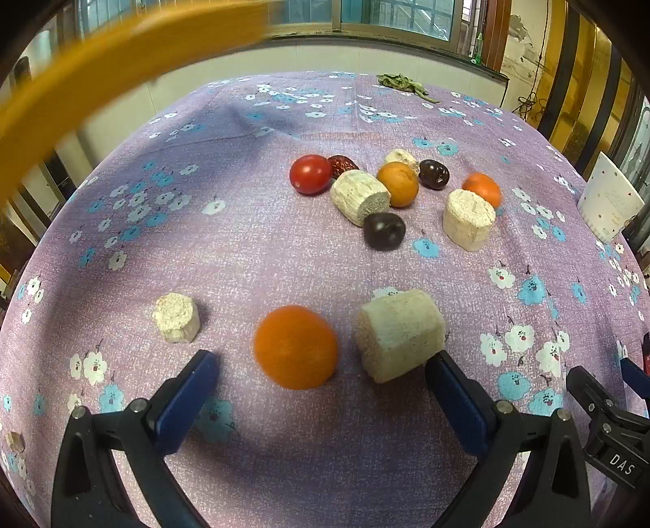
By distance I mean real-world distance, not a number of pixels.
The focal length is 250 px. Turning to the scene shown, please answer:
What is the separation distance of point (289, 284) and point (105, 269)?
150 mm

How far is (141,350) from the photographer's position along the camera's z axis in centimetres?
11.0

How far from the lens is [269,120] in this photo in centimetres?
26.4

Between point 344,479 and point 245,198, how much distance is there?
7.40 inches

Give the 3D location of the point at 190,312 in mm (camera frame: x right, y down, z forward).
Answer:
(-63, 16, 109)

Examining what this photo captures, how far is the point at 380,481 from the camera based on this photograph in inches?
3.12

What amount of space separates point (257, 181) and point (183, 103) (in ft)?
1.318

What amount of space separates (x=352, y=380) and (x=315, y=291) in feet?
0.166

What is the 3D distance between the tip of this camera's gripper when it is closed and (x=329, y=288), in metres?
0.031

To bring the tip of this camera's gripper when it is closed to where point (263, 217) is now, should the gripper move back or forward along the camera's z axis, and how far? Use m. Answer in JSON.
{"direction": "forward", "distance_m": 0.033}

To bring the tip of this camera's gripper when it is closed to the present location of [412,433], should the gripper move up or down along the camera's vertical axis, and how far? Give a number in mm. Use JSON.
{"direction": "down", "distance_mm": 34}

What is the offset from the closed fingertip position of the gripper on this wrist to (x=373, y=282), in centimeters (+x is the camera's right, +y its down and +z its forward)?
(2.9, -3.3, 0.4)

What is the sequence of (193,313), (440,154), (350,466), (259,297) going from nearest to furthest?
(350,466) → (193,313) → (259,297) → (440,154)

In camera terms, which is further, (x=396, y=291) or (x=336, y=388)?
(x=396, y=291)

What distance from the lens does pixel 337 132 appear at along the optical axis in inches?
9.18

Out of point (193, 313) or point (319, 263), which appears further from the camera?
point (319, 263)

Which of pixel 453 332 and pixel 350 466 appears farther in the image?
pixel 453 332

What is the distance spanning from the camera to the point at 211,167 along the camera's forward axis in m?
0.205

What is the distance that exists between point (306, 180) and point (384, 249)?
72 mm

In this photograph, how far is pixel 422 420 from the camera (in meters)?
0.094

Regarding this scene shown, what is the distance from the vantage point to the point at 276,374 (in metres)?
0.092

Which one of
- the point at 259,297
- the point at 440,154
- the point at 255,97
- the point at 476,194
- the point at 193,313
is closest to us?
the point at 193,313

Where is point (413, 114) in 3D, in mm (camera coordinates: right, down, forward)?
(136, -244, 291)

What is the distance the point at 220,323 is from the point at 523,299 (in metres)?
0.189

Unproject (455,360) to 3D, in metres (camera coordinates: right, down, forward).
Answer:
(0.068, 0.041, 0.109)

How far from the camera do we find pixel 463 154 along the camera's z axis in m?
0.211

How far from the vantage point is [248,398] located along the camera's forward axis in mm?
101
